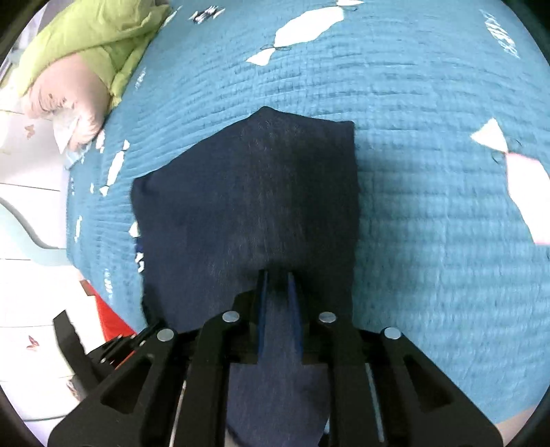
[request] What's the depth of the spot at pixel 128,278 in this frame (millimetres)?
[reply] around 336 mm
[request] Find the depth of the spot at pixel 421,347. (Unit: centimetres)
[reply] around 11.8 cm
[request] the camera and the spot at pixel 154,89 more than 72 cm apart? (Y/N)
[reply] N
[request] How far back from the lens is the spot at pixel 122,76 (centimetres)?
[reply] around 42.1 cm
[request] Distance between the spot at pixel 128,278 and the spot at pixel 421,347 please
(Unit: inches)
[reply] around 18.0 in
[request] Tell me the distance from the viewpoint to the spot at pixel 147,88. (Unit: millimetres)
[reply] around 364 mm
